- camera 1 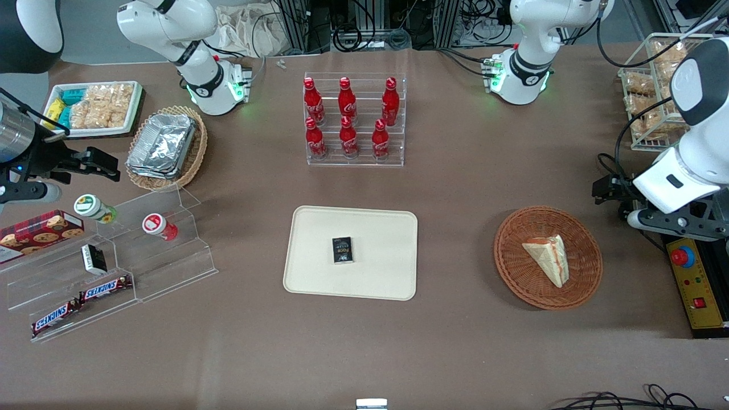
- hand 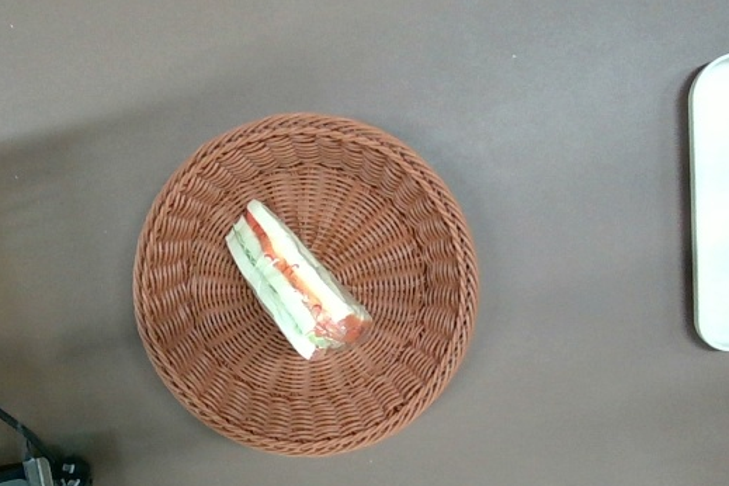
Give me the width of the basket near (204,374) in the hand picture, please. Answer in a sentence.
The basket near (204,374) in the hand picture has a width of 29.5 cm.
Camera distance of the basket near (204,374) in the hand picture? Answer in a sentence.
Along the camera's viewing axis, the basket near (204,374) in the hand picture is 50.1 cm out.
